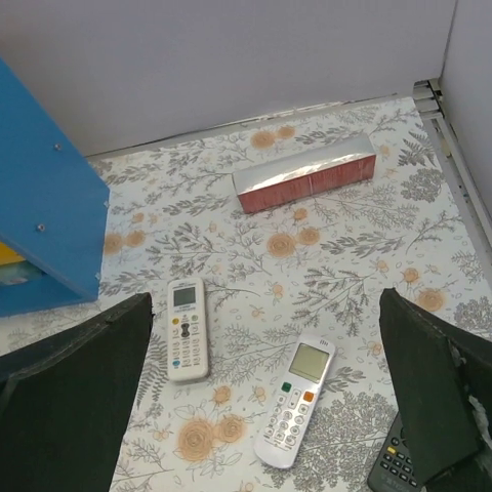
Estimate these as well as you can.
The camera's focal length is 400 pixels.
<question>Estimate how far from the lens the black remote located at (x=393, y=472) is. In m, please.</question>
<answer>around 0.389 m</answer>
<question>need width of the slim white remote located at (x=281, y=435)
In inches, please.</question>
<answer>around 1.6 in</answer>
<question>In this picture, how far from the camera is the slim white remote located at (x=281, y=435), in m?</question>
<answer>around 0.424 m</answer>
